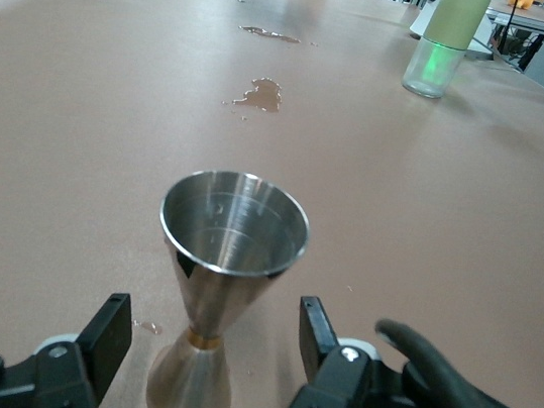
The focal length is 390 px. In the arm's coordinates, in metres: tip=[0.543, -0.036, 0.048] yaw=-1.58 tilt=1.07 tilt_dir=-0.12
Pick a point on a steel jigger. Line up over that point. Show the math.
Steel jigger: pixel (234, 232)
Spot straight below the gripper: (214, 324)
Gap right in the image ≈ 0.001 m
Gap up in the image ≈ 0.007 m
Image right, in the arm's axes = (cos(yaw), sin(yaw)) = (cos(-1.58), sin(-1.58)) = (-0.009, -1.000)
Image up, in the arm's axes = (-sin(yaw), cos(yaw)) = (1.000, -0.009)
Move = gap right · image right + gap up · image up = 0.001 · (-0.009, -1.000) + 0.007 · (1.000, -0.009) = (0.007, -0.001) m
New position = tip + move = (0.543, -0.036) + (0.007, -0.001) = (0.550, -0.037) m
Length of the move = √(0.007² + (-0.001)²) = 0.007 m
Lined up to begin with (within 0.02 m)? 0.007 < 0.02, so yes
